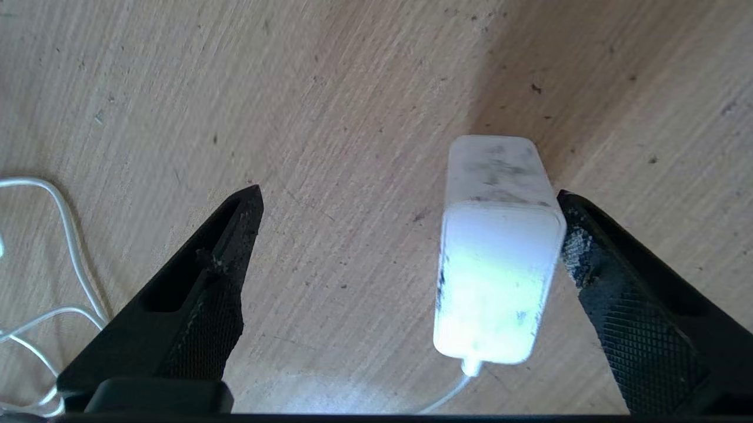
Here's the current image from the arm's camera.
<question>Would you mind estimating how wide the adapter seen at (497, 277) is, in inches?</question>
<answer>1.1 in</answer>
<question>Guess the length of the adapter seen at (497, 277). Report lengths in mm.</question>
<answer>69 mm</answer>
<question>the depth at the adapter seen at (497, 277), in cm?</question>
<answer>9.6 cm</answer>
